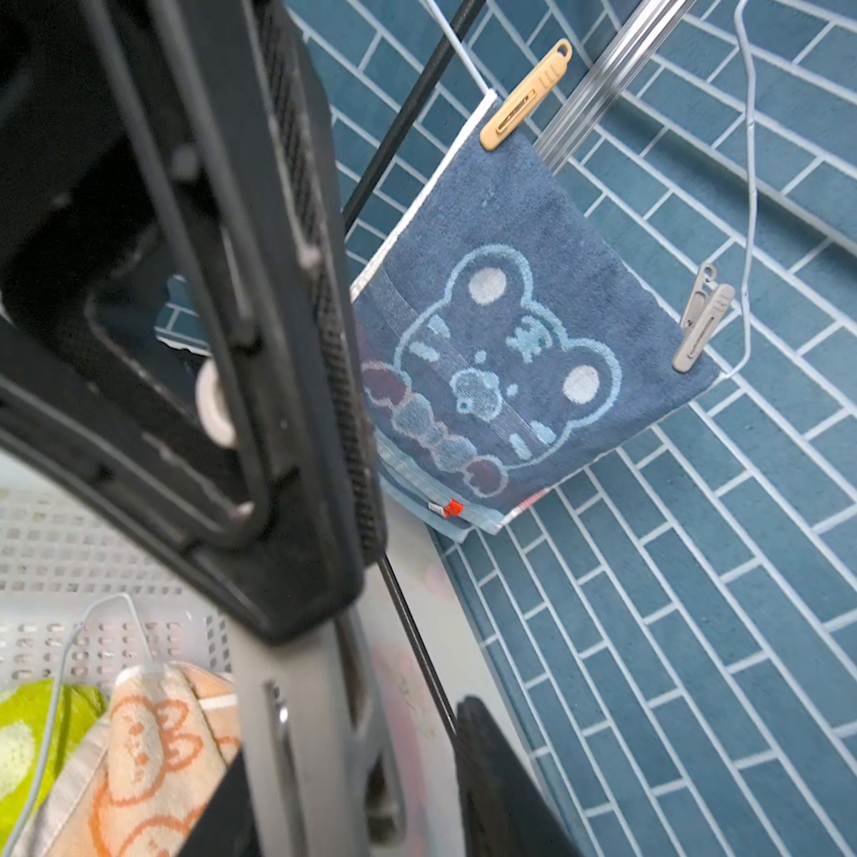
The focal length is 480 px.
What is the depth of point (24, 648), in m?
0.309
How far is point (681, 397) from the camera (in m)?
0.356
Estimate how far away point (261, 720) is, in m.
0.062
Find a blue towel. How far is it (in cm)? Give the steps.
Location: (518, 343)
Opposite edges: (392, 235), (582, 466)
Span in the image = √((582 - 392)² + (466 - 235)²) = 299 px
True span ≈ 22.3 cm
Distance from the camera = focal length · true span / span in the image = 480 · 22.3 / 299 = 35.8 cm
